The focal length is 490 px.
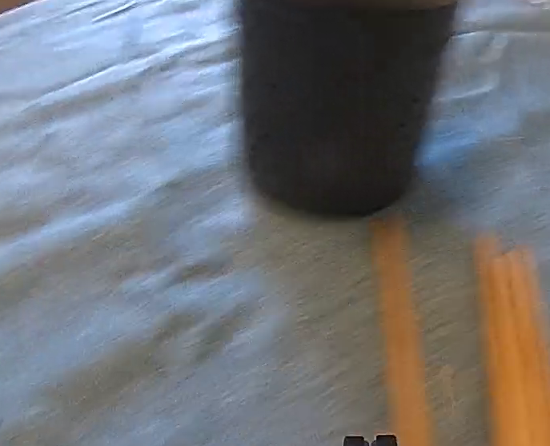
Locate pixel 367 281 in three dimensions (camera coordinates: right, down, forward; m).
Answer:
(0.031, 0.020, 0.162)

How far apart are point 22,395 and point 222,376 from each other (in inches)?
2.77

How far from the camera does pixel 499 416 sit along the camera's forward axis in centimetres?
12.4

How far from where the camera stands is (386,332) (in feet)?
0.49

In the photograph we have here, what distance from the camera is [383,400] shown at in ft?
0.44

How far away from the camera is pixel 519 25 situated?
12.00 inches

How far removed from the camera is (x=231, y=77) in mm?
254

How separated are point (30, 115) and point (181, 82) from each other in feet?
0.29

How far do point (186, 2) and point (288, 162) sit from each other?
0.775 feet

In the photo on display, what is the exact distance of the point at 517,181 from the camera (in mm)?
194

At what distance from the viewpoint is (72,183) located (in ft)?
0.68

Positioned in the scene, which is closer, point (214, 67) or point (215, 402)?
point (215, 402)

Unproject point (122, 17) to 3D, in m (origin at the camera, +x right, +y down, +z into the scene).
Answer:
(-0.117, -0.154, 0.331)

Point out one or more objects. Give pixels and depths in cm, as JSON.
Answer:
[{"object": "single chopstick", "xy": [406, 350], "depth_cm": 14.3}]

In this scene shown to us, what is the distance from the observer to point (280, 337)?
5.89 inches

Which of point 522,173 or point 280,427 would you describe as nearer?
point 280,427

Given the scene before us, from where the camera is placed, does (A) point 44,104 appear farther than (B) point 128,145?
Yes

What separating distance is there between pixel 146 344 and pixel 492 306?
0.11 m
